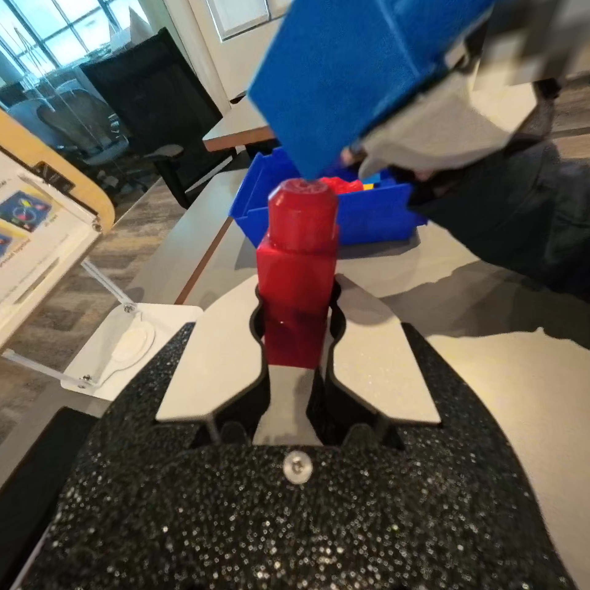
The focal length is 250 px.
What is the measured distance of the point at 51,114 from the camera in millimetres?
2523

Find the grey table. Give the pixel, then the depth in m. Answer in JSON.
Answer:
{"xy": [478, 367], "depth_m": 0.260}

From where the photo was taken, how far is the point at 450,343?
0.928 ft

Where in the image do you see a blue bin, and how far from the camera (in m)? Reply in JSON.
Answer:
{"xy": [376, 217], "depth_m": 0.365}

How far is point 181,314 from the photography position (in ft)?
1.402

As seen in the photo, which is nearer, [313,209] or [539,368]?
[313,209]

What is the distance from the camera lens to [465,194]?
0.198 metres

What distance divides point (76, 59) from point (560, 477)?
239.89 inches

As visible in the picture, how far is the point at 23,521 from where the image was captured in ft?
0.951

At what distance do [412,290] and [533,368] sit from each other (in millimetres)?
143

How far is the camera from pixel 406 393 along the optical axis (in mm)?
68

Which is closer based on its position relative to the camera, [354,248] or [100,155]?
[354,248]

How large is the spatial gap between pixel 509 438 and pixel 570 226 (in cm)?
19.2

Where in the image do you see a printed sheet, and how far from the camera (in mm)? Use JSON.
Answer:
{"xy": [38, 242], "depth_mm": 294}

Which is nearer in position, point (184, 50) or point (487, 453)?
point (487, 453)

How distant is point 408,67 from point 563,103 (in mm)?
2712

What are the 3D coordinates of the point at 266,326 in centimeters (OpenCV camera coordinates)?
(-1.4, 1.5, 12.0)

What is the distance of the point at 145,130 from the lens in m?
1.125

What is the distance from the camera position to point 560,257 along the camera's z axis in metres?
0.227

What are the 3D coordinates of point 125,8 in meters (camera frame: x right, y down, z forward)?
(-2.147, -3.633, 3.135)
